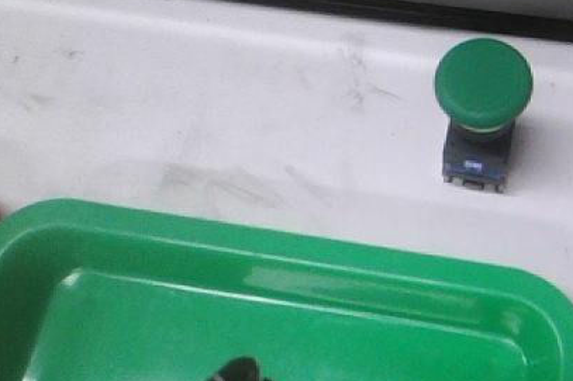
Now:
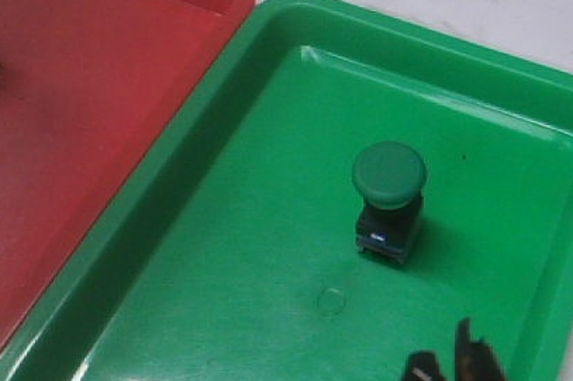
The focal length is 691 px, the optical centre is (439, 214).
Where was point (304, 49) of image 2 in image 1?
[77, 273]
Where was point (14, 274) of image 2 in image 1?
out of view
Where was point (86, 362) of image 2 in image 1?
out of view
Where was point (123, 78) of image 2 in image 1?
out of view
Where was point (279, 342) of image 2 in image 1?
out of view
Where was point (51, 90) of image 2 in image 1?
out of view
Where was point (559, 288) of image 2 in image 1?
out of view
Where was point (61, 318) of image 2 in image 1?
out of view
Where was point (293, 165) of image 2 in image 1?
out of view
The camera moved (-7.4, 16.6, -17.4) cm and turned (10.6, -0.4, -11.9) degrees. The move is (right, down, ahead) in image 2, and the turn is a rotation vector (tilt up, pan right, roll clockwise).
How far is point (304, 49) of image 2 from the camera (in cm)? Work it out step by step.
In image 1: (77, 273)
Lens distortion: small
Corrected for the turn = (77, 273) rotated by (-10.6, 0.4, 11.9) degrees = (57, 326)
Parallax in y = 326 − 49 = 277 px
Pixels from centre = 326 − 214 = 112 px
Depth = (focal length × move down − pixels from centre × move ahead) / parallax = (691 × 16.6 − 112 × (-17.4)) / 277 = (11470.6 − (-1948.8)) / 277 = 13419.4 / 277 = 48.4 cm
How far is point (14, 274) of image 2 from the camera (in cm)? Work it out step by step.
In image 1: out of view, so can't triangulate
Depth ≈ 38.5 cm
